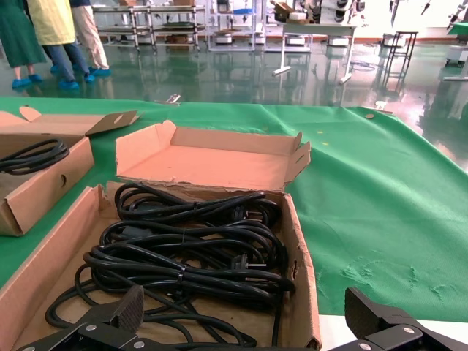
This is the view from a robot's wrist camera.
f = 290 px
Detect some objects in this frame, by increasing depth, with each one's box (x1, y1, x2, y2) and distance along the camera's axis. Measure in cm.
white table: [320, 314, 468, 351], 24.2 cm
black power cable: [46, 184, 295, 350], 30.5 cm
cardboard box: [0, 107, 137, 236], 33.5 cm
black power cable: [0, 139, 69, 176], 37.7 cm
cardboard box: [0, 121, 320, 351], 46.7 cm
white table: [273, 23, 357, 84], 293.7 cm
black stool: [387, 31, 418, 69], 431.3 cm
metal shelf rack: [261, 0, 312, 53], 466.8 cm
cardboard box: [214, 28, 241, 35], 495.9 cm
metal shelf rack: [205, 0, 257, 52], 498.0 cm
cardboard box: [166, 34, 190, 50], 518.1 cm

